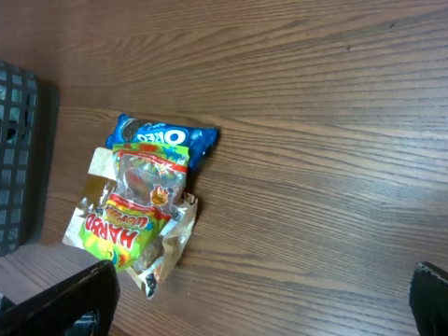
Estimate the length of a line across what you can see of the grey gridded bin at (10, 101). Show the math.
Physical size ≈ 33.8 cm
Edges: (11, 64), (11, 251)
Size in pixels = 251 − 64 = 187 px
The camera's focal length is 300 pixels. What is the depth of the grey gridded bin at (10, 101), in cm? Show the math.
Depth = focal length × physical size / size in pixels = 300 × 33.8 / 187 = 54.2 cm
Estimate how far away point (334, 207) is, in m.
0.325
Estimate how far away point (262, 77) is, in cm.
37.6
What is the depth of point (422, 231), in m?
0.284
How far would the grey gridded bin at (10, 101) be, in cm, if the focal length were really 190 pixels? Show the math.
Depth = focal length × physical size / size in pixels = 190 × 33.8 / 187 = 34.3 cm
